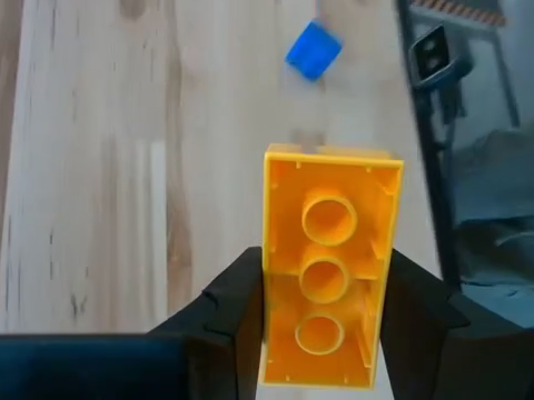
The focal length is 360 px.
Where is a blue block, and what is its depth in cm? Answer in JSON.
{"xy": [317, 48], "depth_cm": 27.5}
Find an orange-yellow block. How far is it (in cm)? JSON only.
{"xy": [332, 185], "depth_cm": 9.1}
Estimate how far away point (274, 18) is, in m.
0.30
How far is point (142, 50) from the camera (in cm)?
25.0
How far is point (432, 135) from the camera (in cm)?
33.9
